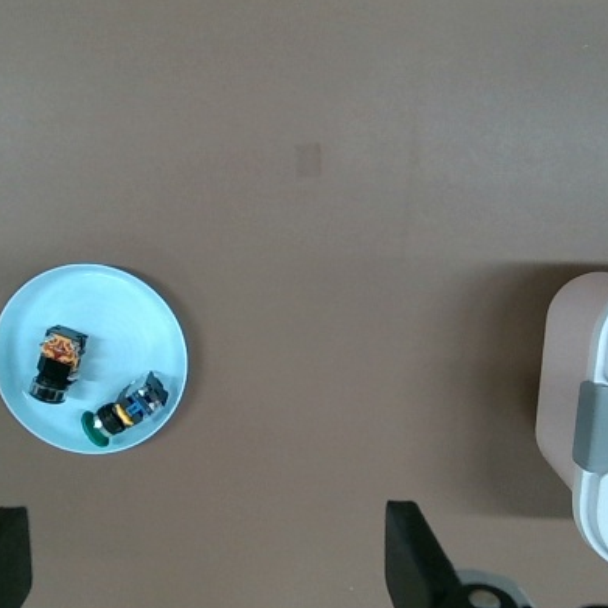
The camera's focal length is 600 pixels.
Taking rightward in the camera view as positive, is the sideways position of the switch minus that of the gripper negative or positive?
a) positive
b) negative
b
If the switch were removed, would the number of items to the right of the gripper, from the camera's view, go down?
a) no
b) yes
a
